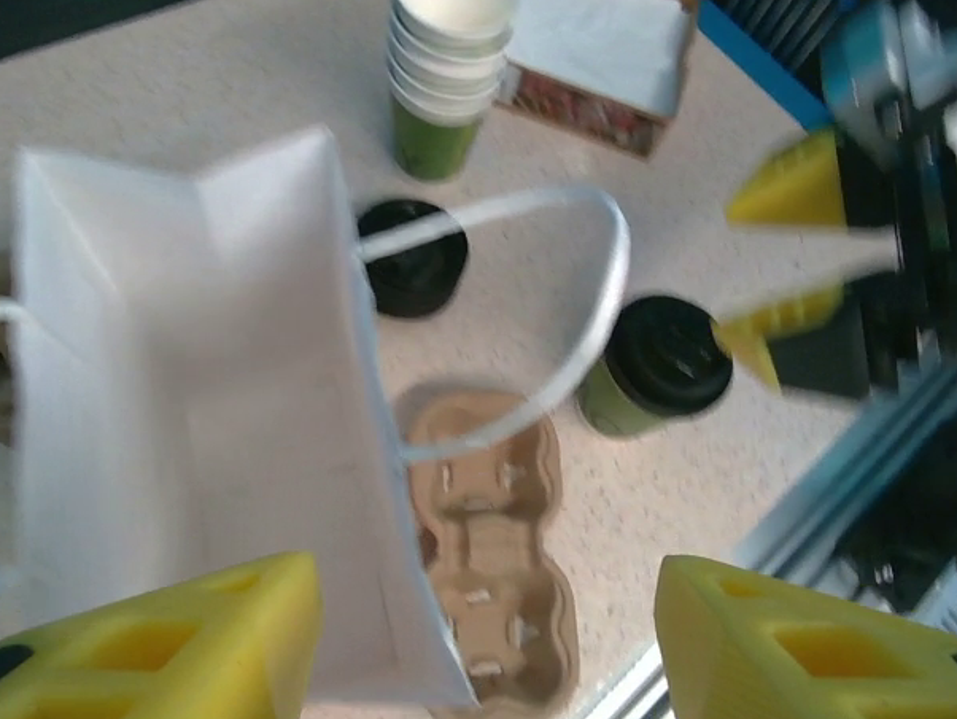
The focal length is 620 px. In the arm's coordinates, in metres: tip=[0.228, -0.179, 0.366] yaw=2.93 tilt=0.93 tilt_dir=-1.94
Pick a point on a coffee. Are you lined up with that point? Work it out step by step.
Coffee: at (663, 353)
Spot straight below the gripper: (378, 632)
Offset right in the image ≈ 0.163 m
Offset up in the image ≈ 0.163 m
Image right, in the arm's axes = (cos(yaw), sin(yaw)) = (cos(2.93), sin(2.93)) = (-0.978, 0.210)
Image up, in the arm's axes = (-sin(yaw), cos(yaw)) = (-0.210, -0.978)
Move = offset right × image right + offset up × image up = 0.163 × (-0.978, 0.210) + 0.163 × (-0.210, -0.978) = (-0.194, -0.125) m
Target = tip + move = (0.228, -0.179) + (-0.194, -0.125) = (0.034, -0.304) m
Length of the move = √((-0.194)² + (-0.125)²) = 0.231 m
Lined up (within 0.02 m)? 0.231 ≥ 0.02, so no
